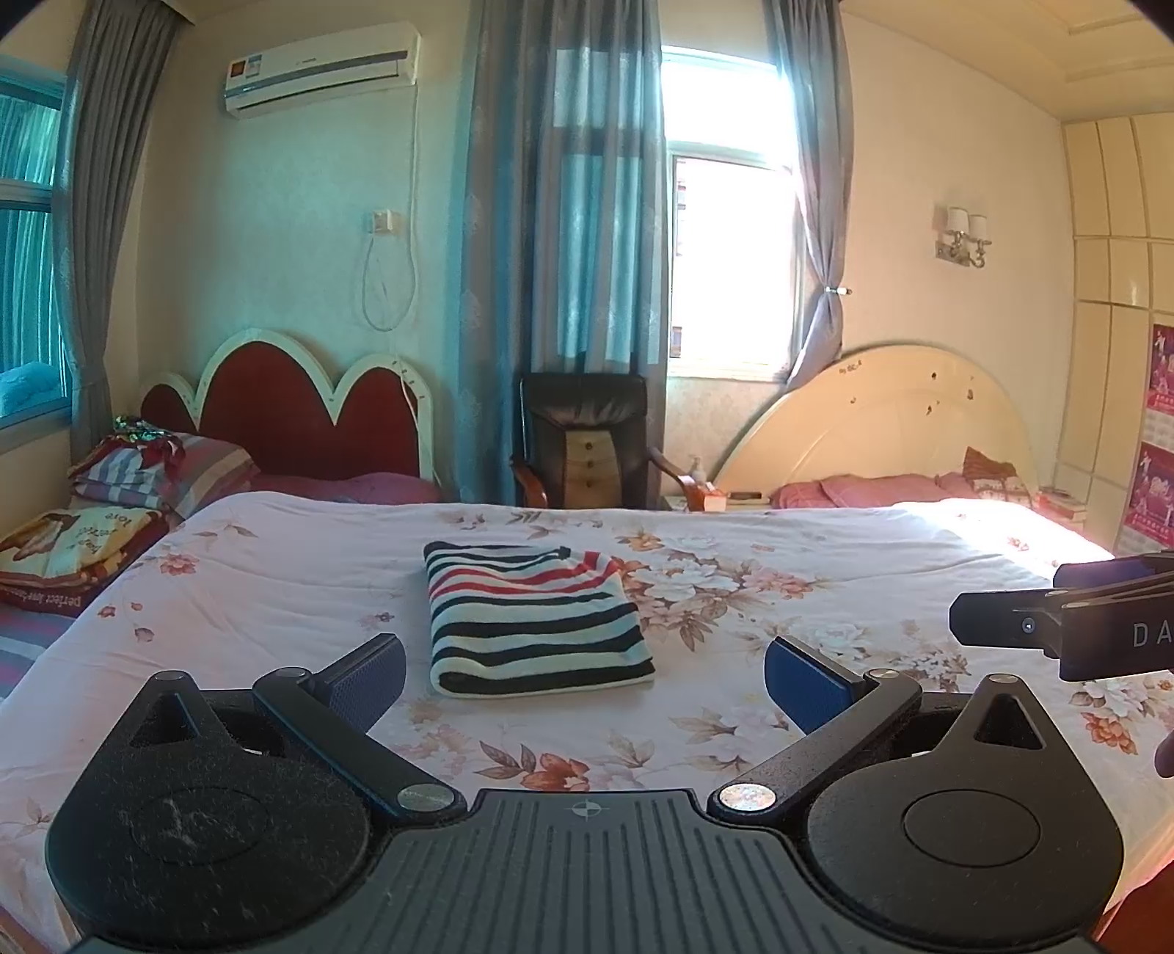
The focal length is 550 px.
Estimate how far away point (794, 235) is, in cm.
191.2
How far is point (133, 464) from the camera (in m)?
1.358
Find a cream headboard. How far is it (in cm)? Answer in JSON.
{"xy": [880, 425], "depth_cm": 217.4}
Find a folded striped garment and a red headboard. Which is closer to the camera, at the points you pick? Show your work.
Folded striped garment: pixel (531, 621), depth ≈ 55.0 cm
Red headboard: pixel (293, 410), depth ≈ 188.2 cm
Comparison: 55.0 < 188.2
Closer to the camera: folded striped garment
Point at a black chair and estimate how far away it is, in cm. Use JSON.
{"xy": [587, 439], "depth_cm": 186.0}
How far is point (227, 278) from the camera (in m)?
1.749
